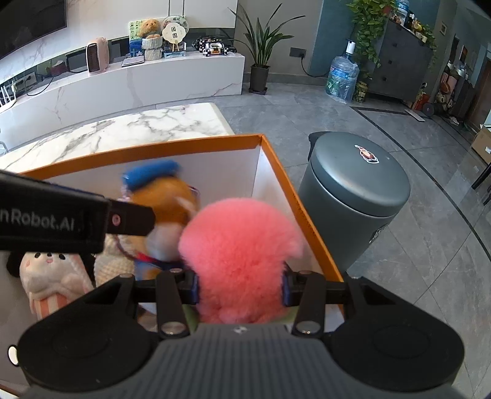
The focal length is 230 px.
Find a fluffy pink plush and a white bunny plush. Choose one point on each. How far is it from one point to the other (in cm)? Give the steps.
Fluffy pink plush: at (239, 245), depth ~ 10.9 cm
White bunny plush: at (52, 276), depth ~ 14.9 cm
Gap across the image ~ 17.6 cm
Depth gap = 14.9 - 10.9 = 4.0 cm
Total distance = sqrt(gap across the image**2 + depth gap**2) = sqrt(17.6**2 + 4.0**2) = 18.0 cm
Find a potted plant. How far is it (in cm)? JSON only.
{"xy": [259, 61], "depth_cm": 147.9}
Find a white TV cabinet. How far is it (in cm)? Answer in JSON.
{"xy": [123, 83], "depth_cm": 116.9}
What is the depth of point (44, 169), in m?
0.171
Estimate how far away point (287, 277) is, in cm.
10.1
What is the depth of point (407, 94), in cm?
206.0
